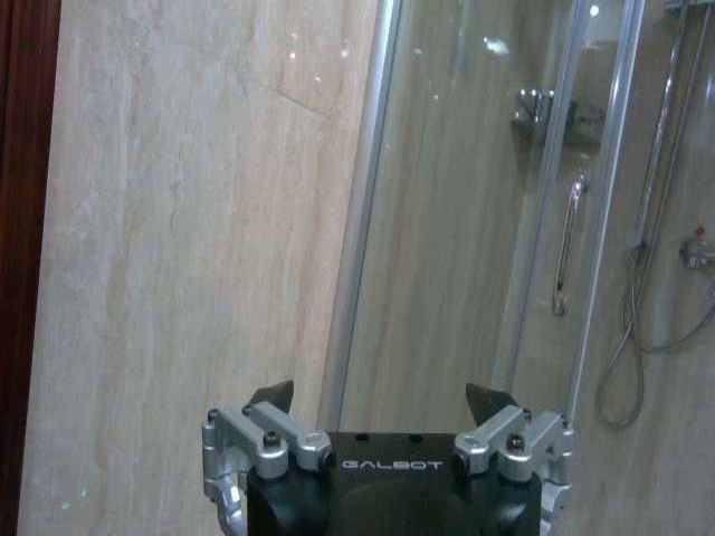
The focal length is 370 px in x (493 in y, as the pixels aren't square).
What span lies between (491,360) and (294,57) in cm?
47.9

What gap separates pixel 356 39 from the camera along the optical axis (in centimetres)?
68.9

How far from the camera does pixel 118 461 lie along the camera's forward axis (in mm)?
509

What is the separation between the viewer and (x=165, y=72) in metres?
0.480

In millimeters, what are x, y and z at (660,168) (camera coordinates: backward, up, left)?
(-1044, 230, -839)

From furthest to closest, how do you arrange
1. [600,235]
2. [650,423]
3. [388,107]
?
1. [650,423]
2. [388,107]
3. [600,235]

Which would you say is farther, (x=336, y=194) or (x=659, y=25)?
(x=659, y=25)

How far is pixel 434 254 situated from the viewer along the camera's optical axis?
61.6cm

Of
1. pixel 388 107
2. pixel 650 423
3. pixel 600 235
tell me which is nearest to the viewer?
pixel 600 235

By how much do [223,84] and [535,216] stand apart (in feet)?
1.539

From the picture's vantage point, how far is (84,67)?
423 mm

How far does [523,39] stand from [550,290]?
281 mm

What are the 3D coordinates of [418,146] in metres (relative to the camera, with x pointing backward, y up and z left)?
(-0.654, 0.172, -0.093)

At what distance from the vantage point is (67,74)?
0.415 metres

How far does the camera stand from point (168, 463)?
55.7 centimetres

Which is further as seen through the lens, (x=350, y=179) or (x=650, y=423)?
(x=650, y=423)

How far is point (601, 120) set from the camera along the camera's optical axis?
18.85 inches

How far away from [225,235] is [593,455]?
45.03 inches

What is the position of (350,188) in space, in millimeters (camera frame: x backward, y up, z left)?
(-728, 130, 32)

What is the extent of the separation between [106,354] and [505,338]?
0.546m

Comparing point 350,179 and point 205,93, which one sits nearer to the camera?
point 205,93

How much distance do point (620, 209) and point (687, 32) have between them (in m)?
0.382

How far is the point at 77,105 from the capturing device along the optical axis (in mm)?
424
